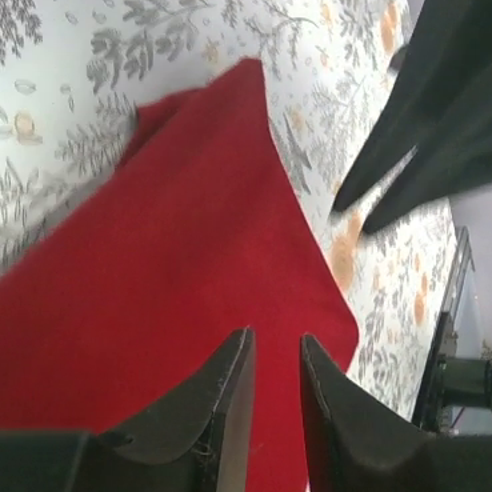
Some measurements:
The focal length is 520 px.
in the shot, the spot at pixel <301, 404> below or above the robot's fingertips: below
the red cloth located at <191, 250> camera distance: 0.24 m
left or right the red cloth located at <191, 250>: left
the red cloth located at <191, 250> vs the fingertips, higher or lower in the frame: higher
